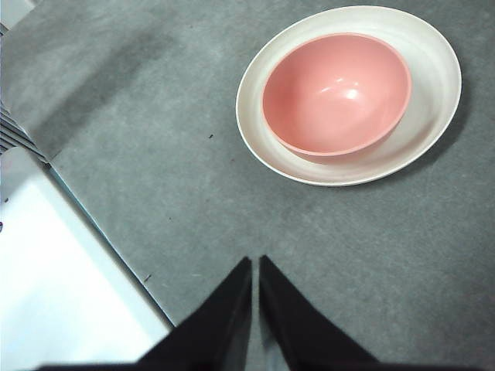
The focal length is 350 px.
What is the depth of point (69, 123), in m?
0.455
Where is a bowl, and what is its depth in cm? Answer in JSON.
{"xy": [336, 93], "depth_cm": 35.0}
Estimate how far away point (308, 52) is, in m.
0.335
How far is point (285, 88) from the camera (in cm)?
34.0
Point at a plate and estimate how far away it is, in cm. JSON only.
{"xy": [433, 101], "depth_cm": 30.2}
